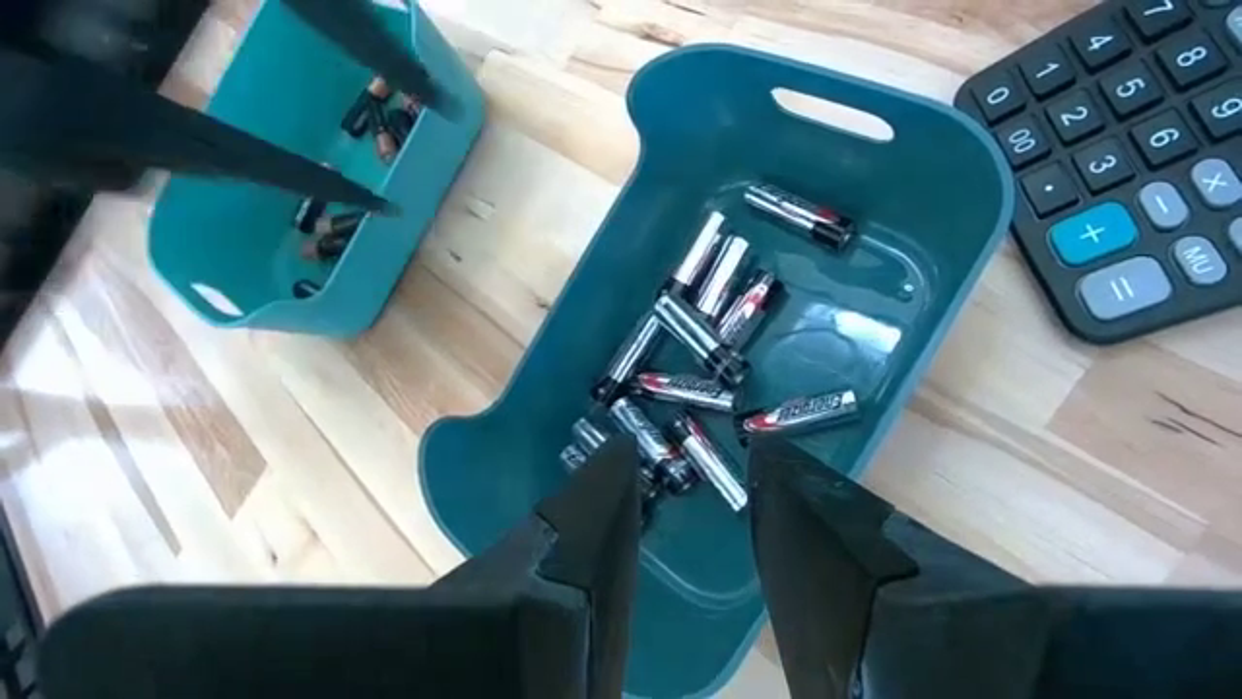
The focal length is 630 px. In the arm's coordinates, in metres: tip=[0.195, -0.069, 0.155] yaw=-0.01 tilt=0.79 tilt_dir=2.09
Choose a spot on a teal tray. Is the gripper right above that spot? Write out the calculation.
Teal tray: at (860, 321)
Spot straight below the gripper: (845, 515)
Error right in the image: about 0.013 m
Error up in the image: about 0.076 m
Image right, in the arm's axes = (cos(yaw), sin(yaw)) = (cos(-0.01), sin(-0.01)) = (1.000, -0.010)
Image up, in the arm's axes = (-sin(yaw), cos(yaw)) = (0.010, 1.000)
Move = error right * image right + error up * image up = 0.013 * (1.000, -0.010) + 0.076 * (0.010, 1.000) = (0.014, 0.076) m
New position = tip + move = (0.195, -0.069) + (0.014, 0.076) = (0.209, 0.007) m
Distance to move = sqrt(0.014^2 + 0.076^2) = 0.077 m
Lined up (within 0.02 m)? 0.077 >= 0.02, so no
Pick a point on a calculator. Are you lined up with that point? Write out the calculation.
Calculator: at (1107, 107)
Spot straight below the gripper: (845, 515)
Error right in the image: about 0.105 m
Error up in the image: about 0.135 m
Image right, in the arm's axes = (cos(yaw), sin(yaw)) = (cos(-0.01), sin(-0.01)) = (1.000, -0.010)
Image up, in the arm's axes = (-sin(yaw), cos(yaw)) = (0.010, 1.000)
Move = error right * image right + error up * image up = 0.105 * (1.000, -0.010) + 0.135 * (0.010, 1.000) = (0.106, 0.134) m
New position = tip + move = (0.195, -0.069) + (0.106, 0.134) = (0.301, 0.065) m
Distance to move = sqrt(0.106^2 + 0.134^2) = 0.171 m
Lined up (within 0.02 m)? 0.171 >= 0.02, so no
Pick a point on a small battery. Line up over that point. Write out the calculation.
Small battery: at (684, 389)
Spot straight below the gripper: (845, 515)
Error right in the image: about -0.061 m
Error up in the image: about 0.054 m
Image right, in the arm's axes = (cos(yaw), sin(yaw)) = (cos(-0.01), sin(-0.01)) = (1.000, -0.010)
Image up, in the arm's axes = (-sin(yaw), cos(yaw)) = (0.010, 1.000)
Move = error right * image right + error up * image up = -0.061 * (1.000, -0.010) + 0.054 * (0.010, 1.000) = (-0.060, 0.055) m
New position = tip + move = (0.195, -0.069) + (-0.060, 0.055) = (0.135, -0.014) m
Distance to move = sqrt((-0.060)^2 + 0.055^2) = 0.081 m
Lined up already (within 0.02 m)? 0.081 >= 0.02, so no
